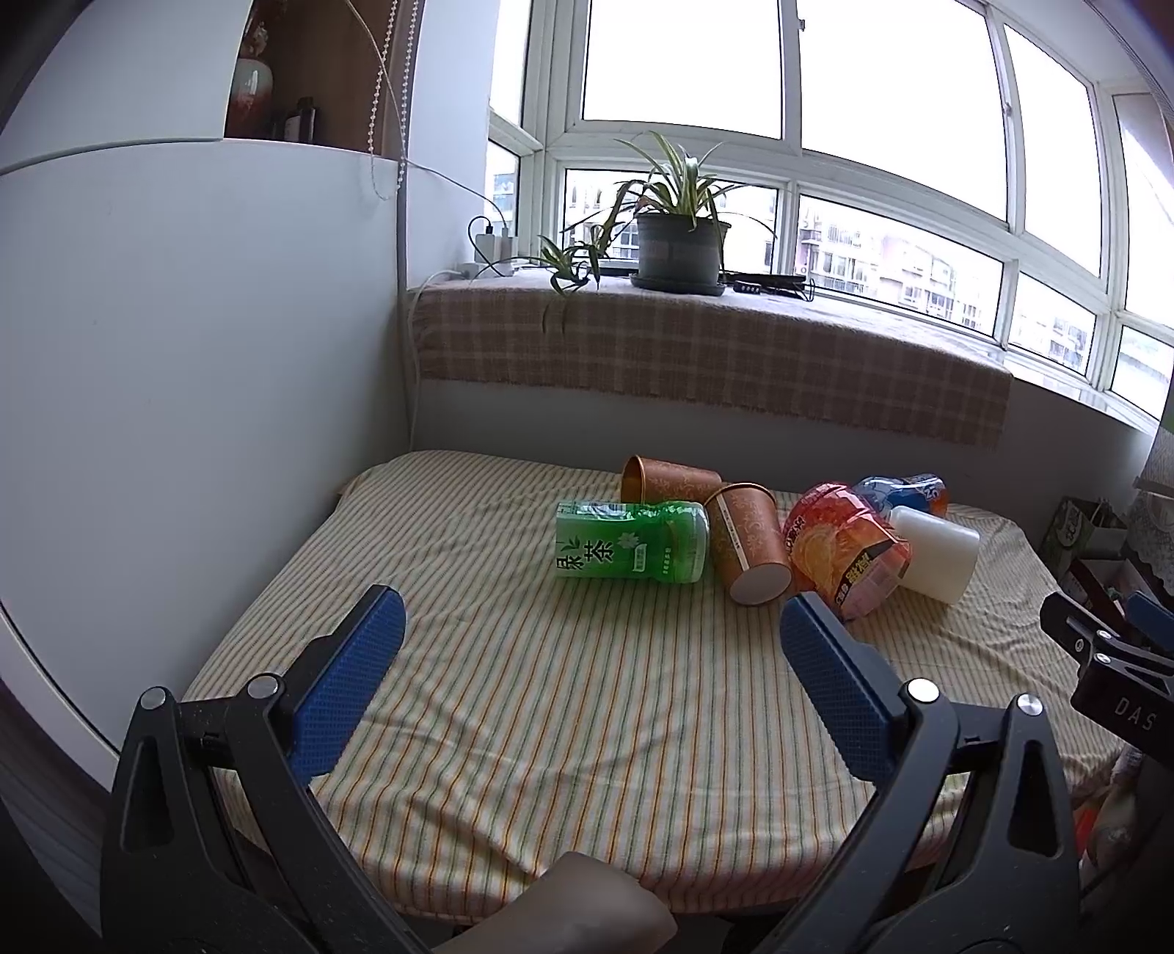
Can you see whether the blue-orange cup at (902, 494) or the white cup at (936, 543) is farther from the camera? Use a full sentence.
Between the blue-orange cup at (902, 494) and the white cup at (936, 543), the greater distance from the camera belongs to the blue-orange cup.

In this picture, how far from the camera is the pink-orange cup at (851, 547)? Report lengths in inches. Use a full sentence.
In this image, the depth of the pink-orange cup at (851, 547) is roughly 11.6 in.

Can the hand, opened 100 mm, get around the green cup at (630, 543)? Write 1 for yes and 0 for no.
1

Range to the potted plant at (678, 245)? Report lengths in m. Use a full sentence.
The z-distance from the camera to the potted plant at (678, 245) is 0.582 m.

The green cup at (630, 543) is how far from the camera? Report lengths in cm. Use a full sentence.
The camera sees the green cup at (630, 543) at a depth of 33.2 cm.

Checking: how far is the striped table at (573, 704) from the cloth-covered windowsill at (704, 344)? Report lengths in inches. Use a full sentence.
The straight-line distance between the striped table at (573, 704) and the cloth-covered windowsill at (704, 344) is 17.6 in.

